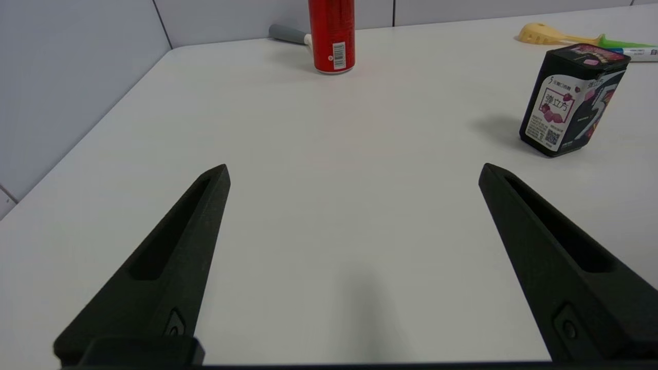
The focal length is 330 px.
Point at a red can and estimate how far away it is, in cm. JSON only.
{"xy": [332, 14], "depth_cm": 39.9}
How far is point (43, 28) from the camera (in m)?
0.343
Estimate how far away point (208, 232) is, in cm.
9.9
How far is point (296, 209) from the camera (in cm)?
26.7
